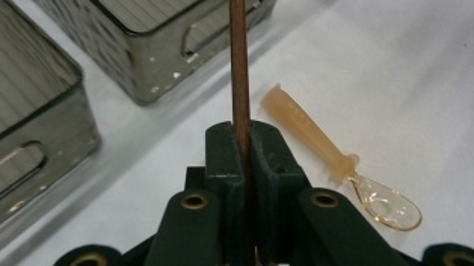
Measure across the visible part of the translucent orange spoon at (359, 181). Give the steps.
Physical size ~ 13.3 cm
Edges: (265, 98), (412, 227)
Size in pixels = sqrt((412 - 265)**2 + (227 - 98)**2) = 196 px
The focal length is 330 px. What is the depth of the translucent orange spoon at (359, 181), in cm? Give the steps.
Depth = focal length * physical size / size in pixels = 330 * 13.3 / 196 = 22.4 cm
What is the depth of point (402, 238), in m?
0.216
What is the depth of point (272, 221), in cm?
7.5
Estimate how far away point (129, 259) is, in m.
0.061
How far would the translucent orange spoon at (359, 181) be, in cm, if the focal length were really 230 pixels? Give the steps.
Depth = focal length * physical size / size in pixels = 230 * 13.3 / 196 = 15.6 cm
